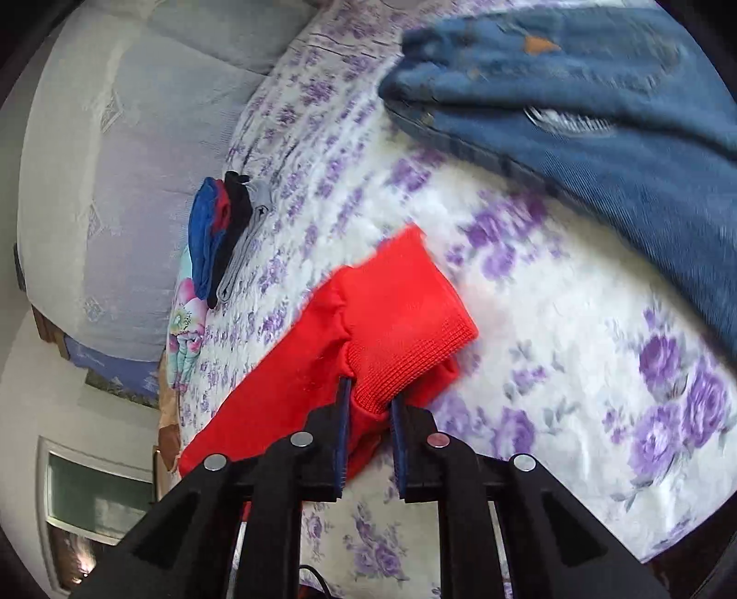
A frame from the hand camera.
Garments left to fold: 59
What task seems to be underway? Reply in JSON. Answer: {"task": "folding or tidying clothes"}
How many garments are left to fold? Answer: There are 59 garments left to fold.
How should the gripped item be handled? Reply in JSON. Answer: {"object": "red garment", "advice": "Pinch the fabric gently but firmly, move slowly, and avoid snagging or stretching the ribbed edge."}
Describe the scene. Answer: A two-fingered gripper is at a red garment lying on a white cloth with purple flowers. Blue denim lies to the right, and a small stack of folded clothes sits farther back on the left. A pale, cloth-covered surface and a wall with a framed opening are visible at the left side of the tilted view.
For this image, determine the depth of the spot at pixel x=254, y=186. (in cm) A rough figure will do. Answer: It's roughly 55 cm from the lens.
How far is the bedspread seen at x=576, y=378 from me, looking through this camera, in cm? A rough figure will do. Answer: About 7 cm.
